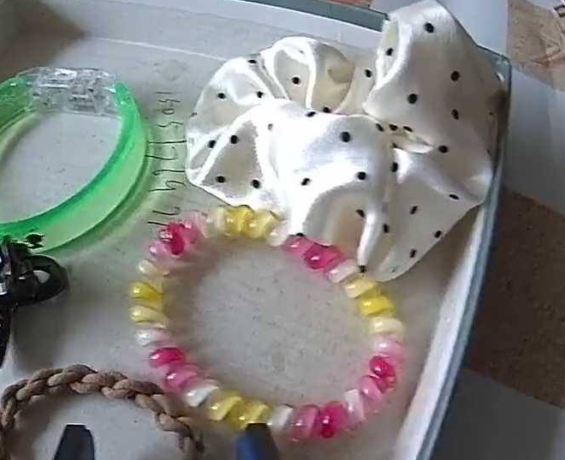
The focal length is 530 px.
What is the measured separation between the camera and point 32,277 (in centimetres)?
13.4

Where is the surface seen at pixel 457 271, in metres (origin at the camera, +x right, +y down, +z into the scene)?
(0.047, 0.009, 0.136)

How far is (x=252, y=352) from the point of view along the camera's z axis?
137mm

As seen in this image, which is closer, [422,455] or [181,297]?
[422,455]

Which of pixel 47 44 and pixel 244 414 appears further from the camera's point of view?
pixel 47 44

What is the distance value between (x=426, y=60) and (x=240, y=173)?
6.1cm

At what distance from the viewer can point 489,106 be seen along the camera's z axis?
13.3 cm

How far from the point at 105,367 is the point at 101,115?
94 mm

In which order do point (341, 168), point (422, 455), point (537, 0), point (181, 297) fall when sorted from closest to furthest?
point (422, 455)
point (341, 168)
point (181, 297)
point (537, 0)

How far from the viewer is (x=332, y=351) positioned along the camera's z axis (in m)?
0.137

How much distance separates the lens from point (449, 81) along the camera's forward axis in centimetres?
11.9

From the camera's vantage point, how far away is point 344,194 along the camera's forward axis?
123 mm

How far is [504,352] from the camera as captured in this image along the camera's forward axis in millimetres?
142

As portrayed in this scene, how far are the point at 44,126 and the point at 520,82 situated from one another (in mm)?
190

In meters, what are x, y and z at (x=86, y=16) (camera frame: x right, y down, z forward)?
(-0.077, -0.093, 0.200)

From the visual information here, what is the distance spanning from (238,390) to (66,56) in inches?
6.21

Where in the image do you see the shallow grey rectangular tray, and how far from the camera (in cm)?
(451, 393), 10.5 cm

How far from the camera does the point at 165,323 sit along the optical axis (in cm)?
13.7
